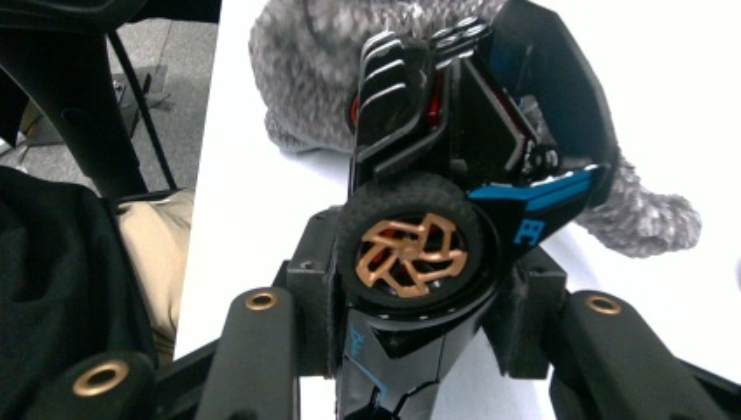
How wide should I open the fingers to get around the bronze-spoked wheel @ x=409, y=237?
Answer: 2.8 cm
